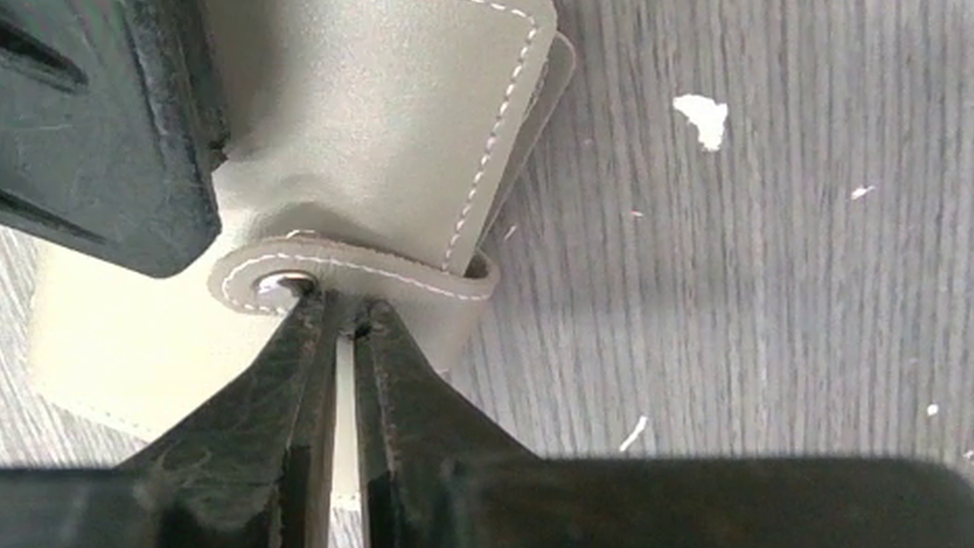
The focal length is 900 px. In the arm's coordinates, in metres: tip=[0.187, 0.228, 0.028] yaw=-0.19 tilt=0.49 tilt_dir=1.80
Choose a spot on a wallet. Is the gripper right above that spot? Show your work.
Wallet: at (393, 57)
Spot straight below the gripper: (368, 258)
Offset right in the image ≈ 0.008 m
Offset up in the image ≈ 0.044 m
Image right, in the arm's axes = (cos(yaw), sin(yaw)) = (cos(-0.19), sin(-0.19)) = (0.982, -0.189)
Image up, in the arm's axes = (-sin(yaw), cos(yaw)) = (0.189, 0.982)
Move = offset right × image right + offset up × image up = 0.008 × (0.982, -0.189) + 0.044 × (0.189, 0.982) = (0.016, 0.042) m
Goal = tip + move = (0.187, 0.228) + (0.016, 0.042) = (0.203, 0.270) m
Distance to move = √(0.016² + 0.042²) = 0.045 m
Lined up (within 0.02 m)? 0.045 ≥ 0.02, so no
